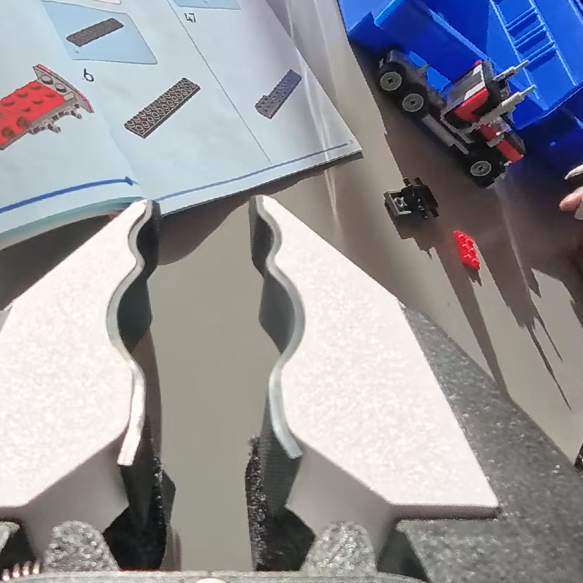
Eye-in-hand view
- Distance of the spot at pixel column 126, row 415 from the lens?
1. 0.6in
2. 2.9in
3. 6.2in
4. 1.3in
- 2
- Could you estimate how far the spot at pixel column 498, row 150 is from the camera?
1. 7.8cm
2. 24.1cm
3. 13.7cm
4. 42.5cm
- 4
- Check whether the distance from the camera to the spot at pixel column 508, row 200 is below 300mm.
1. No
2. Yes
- 1
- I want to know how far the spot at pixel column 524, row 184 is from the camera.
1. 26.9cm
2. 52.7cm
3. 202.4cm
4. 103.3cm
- 2
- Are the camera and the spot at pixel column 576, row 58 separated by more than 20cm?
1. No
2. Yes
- 2
